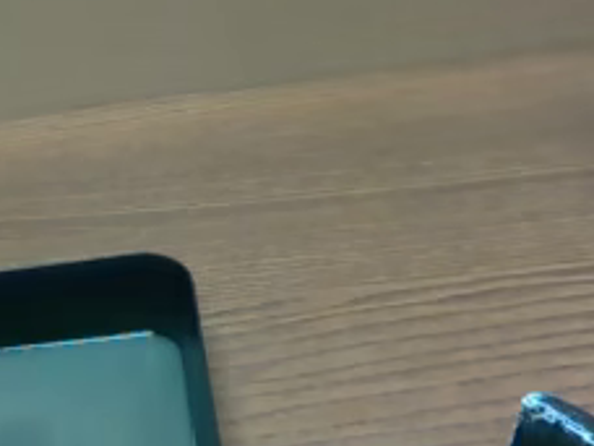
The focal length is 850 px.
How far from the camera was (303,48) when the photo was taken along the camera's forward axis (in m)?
0.63

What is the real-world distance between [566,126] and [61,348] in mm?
342

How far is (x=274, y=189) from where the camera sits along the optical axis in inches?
19.94

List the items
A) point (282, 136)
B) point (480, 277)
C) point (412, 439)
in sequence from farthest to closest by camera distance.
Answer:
point (282, 136) > point (480, 277) > point (412, 439)

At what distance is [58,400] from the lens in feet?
1.16

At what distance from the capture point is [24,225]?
47.8 cm

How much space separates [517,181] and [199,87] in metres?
0.24

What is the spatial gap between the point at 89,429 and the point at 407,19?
40.9 cm

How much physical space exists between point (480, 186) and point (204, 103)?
0.676 ft

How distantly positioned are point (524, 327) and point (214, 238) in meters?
0.16

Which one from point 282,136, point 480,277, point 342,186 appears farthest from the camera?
point 282,136

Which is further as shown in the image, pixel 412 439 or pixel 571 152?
pixel 571 152

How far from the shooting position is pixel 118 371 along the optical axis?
37.0cm

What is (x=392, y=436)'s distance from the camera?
349 mm

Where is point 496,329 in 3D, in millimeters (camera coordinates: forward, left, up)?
(401, -82, -45)

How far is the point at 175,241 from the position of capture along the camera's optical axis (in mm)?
463

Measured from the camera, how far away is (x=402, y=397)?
0.37 meters

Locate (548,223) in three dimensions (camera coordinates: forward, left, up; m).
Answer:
(0.472, -0.123, 0.002)

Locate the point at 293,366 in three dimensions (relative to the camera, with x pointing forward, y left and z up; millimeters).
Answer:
(380, 4, -61)

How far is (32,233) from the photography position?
1.543ft

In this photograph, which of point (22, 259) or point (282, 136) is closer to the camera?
point (22, 259)

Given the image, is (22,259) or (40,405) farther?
(22,259)

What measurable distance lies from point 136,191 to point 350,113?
0.535 ft
